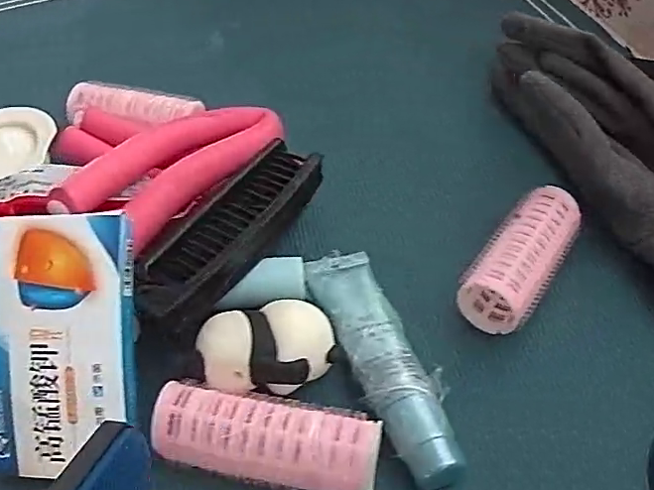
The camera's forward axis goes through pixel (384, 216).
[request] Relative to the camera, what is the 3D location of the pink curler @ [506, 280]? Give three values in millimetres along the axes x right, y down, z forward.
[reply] 41, 11, 224
